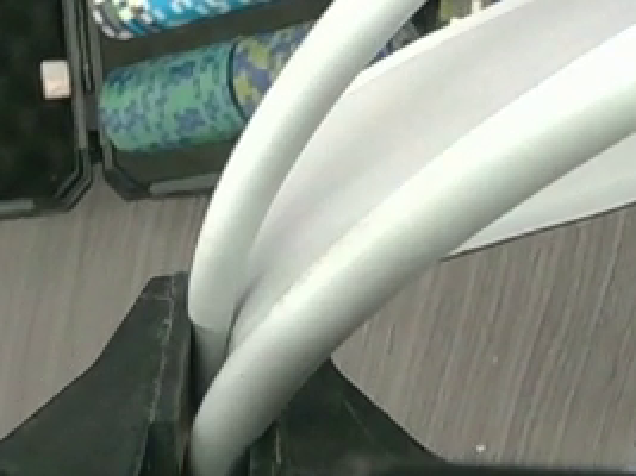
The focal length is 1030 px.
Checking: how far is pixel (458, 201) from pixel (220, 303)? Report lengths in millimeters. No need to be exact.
38
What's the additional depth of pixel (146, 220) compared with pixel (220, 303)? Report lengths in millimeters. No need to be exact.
391
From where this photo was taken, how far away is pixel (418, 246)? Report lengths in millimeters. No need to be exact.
87
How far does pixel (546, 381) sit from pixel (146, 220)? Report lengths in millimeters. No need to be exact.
208
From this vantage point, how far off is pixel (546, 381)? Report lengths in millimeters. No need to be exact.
409
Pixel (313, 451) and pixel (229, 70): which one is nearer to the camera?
pixel (313, 451)
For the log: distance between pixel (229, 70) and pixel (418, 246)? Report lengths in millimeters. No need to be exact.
317
